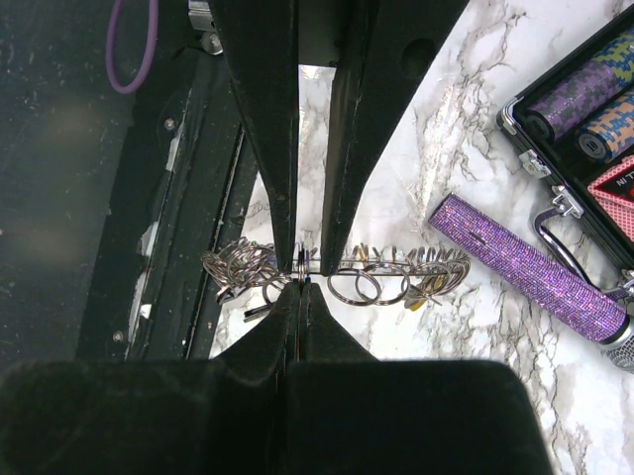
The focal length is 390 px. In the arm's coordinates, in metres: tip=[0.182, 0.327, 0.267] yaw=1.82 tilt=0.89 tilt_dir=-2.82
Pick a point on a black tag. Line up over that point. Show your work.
Black tag: at (617, 182)
Spot straight below the gripper: (337, 263)
Gap right in the image ≈ 0.259 m
Gap up in the image ≈ 0.071 m
Image right, in the arm's axes = (cos(yaw), sin(yaw)) = (cos(1.82), sin(1.82)) = (-0.247, 0.969)
Image up, in the arm's axes = (-sin(yaw), cos(yaw)) = (-0.969, -0.247)
Move = gap right * image right + gap up * image up = 0.259 * (-0.247, 0.969) + 0.071 * (-0.969, -0.247) = (-0.133, 0.233) m
Goal = tip + move = (0.182, 0.327) + (-0.133, 0.233) = (0.049, 0.560) m
Length of the move = sqrt((-0.133)^2 + 0.233^2) = 0.268 m
Lined up before moving (within 0.02 m)? 0.268 >= 0.02, so no
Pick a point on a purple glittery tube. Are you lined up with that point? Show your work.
Purple glittery tube: at (573, 301)
Spot straight below the gripper: (337, 263)
Gap right in the image ≈ 0.207 m
Gap up in the image ≈ -0.034 m
Image right, in the arm's axes = (cos(yaw), sin(yaw)) = (cos(1.82), sin(1.82)) = (-0.247, 0.969)
Image up, in the arm's axes = (-sin(yaw), cos(yaw)) = (-0.969, -0.247)
Move = gap right * image right + gap up * image up = 0.207 * (-0.247, 0.969) + (-0.034) * (-0.969, -0.247) = (-0.018, 0.209) m
Goal = tip + move = (0.182, 0.327) + (-0.018, 0.209) = (0.164, 0.536) m
Length of the move = sqrt((-0.018)^2 + 0.209^2) = 0.210 m
Lined up (within 0.02 m)? 0.210 >= 0.02, so no
